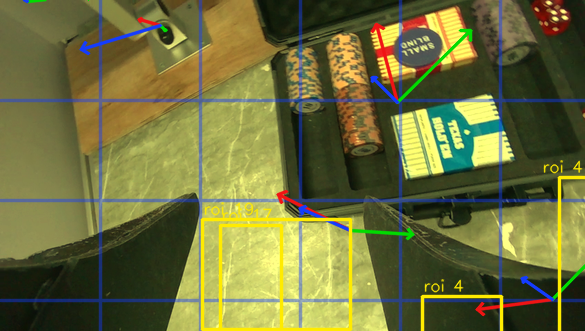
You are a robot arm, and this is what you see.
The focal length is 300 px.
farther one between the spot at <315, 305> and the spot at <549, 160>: the spot at <315, 305>
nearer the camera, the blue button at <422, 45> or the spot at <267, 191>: the blue button at <422, 45>
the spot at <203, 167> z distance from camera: 42.5 centimetres
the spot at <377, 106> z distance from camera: 31.0 centimetres
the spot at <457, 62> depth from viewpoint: 29.2 centimetres
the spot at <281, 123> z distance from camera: 34.0 centimetres
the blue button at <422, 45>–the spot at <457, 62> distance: 3.8 centimetres
